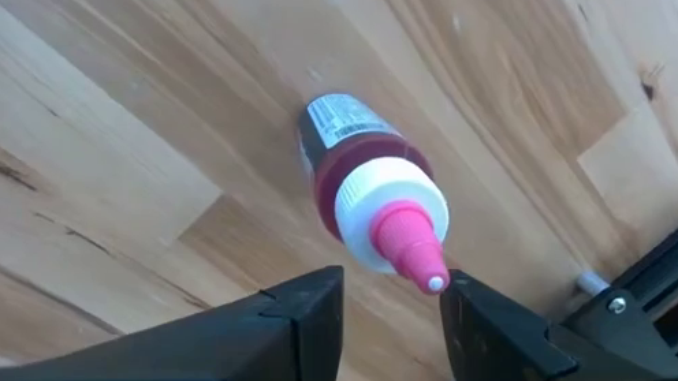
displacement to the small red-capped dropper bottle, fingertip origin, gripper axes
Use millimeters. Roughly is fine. The fingertips will meet the small red-capped dropper bottle after a gripper-frame move of 5 mm to the left, 22 mm up and 2 mm forward.
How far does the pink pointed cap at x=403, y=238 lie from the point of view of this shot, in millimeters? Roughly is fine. Looking through the camera, the pink pointed cap at x=403, y=238 is about 96 mm away.
